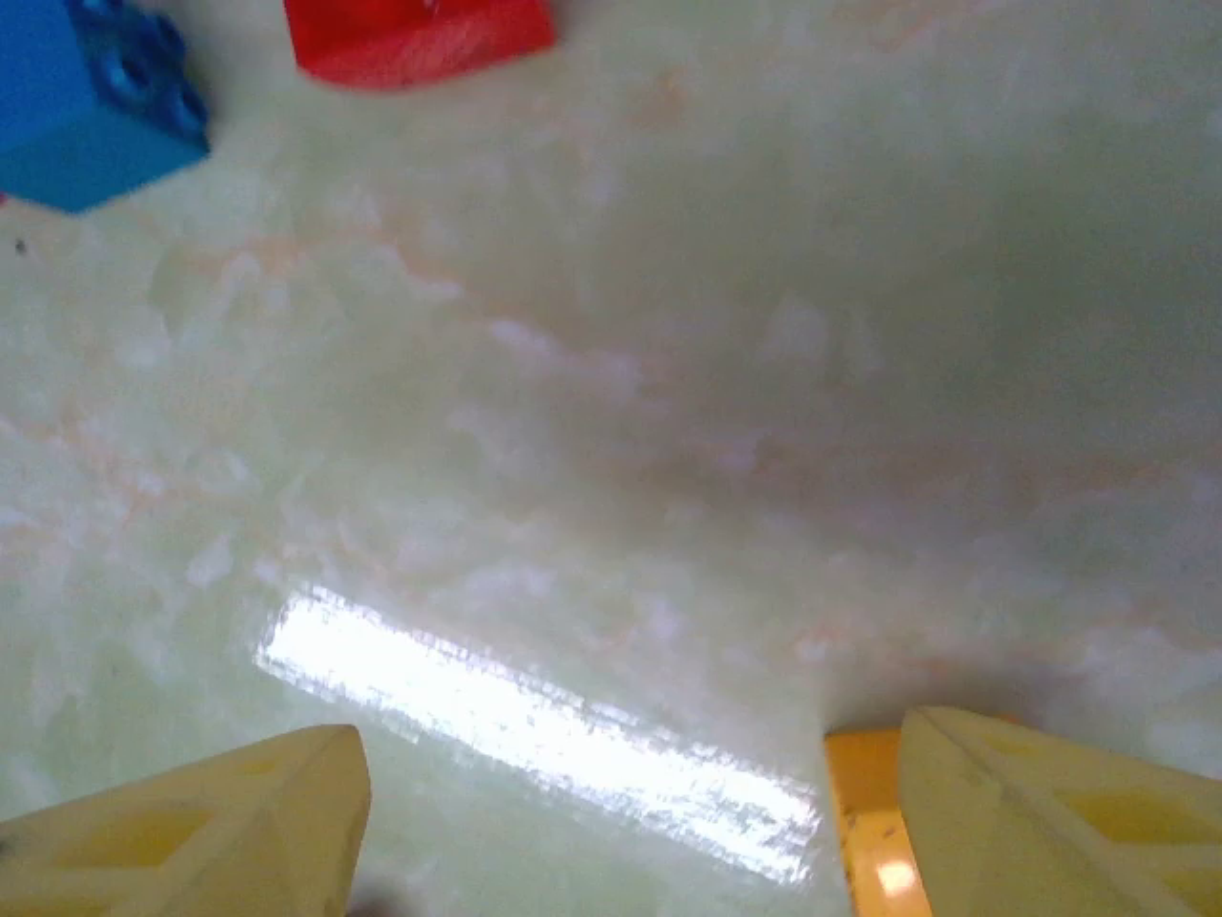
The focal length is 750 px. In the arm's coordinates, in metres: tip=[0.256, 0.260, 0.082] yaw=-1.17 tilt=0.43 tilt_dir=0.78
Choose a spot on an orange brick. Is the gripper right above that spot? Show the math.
Orange brick: pixel (863, 822)
Where the gripper would land: (681, 615)
Gap right in the image ≈ 0.034 m
Gap up in the image ≈ -0.028 m
Image right, in the arm's axes = (cos(yaw), sin(yaw)) = (cos(-1.17), sin(-1.17)) = (0.390, -0.921)
Image up, in the arm's axes = (-sin(yaw), cos(yaw)) = (0.921, 0.390)
Move = gap right × image right + gap up × image up = 0.034 × (0.390, -0.921) + (-0.028) × (0.921, 0.390) = (-0.013, -0.042) m
New position = tip + move = (0.256, 0.260) + (-0.013, -0.042) = (0.243, 0.218) m
Length of the move = √((-0.013)² + (-0.042)²) = 0.044 m
Lined up (within 0.02 m)? 0.044 ≥ 0.02, so no
